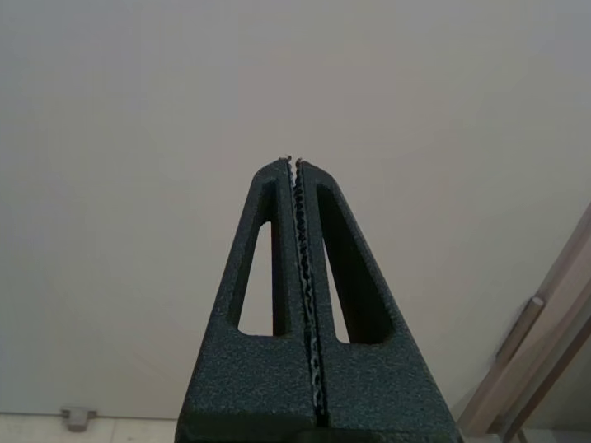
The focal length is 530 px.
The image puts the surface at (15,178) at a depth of 52.9 centimeters.
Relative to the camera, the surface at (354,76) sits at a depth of 48.8 centimeters.
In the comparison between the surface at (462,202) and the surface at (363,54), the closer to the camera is the surface at (363,54).
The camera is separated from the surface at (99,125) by 49.9 centimeters.
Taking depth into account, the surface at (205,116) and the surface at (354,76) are 14.3 centimeters apart.
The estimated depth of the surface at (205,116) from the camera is 50.1 centimeters.
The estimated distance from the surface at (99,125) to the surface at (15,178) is 11.8 centimeters.
